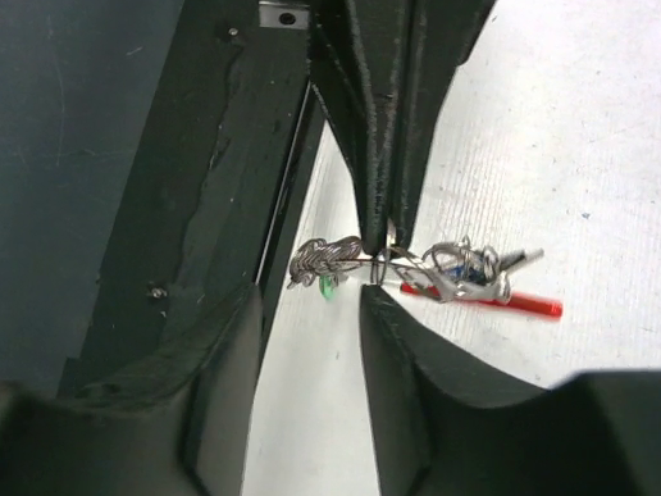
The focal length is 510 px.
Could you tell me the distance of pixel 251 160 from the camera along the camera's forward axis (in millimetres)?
431

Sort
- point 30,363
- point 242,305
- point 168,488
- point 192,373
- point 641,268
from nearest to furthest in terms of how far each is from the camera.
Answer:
1. point 168,488
2. point 192,373
3. point 242,305
4. point 641,268
5. point 30,363

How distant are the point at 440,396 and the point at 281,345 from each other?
34.3 cm

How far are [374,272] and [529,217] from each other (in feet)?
0.925

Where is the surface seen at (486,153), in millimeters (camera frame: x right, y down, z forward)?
(128, -78, 415)

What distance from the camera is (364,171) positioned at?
148mm

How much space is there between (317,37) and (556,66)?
0.331 metres

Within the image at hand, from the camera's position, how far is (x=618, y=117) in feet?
1.346

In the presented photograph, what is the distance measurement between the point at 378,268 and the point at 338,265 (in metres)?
0.020

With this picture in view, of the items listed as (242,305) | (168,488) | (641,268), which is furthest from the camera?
(641,268)

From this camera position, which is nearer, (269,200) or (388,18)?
(388,18)

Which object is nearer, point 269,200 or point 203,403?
point 203,403

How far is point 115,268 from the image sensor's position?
16.75 inches

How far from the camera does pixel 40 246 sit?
0.435 meters

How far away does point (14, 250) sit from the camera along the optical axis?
437 millimetres

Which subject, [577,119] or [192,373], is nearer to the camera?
[192,373]

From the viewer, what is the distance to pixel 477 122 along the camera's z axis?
420 millimetres

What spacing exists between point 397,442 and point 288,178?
355 millimetres

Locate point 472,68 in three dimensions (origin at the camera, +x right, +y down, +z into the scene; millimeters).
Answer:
(121, -153, 428)

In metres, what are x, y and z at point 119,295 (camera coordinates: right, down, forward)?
(-0.178, 0.040, 0.421)

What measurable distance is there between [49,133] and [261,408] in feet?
1.029

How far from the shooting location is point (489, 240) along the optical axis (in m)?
0.403

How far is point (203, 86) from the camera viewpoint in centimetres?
44.6
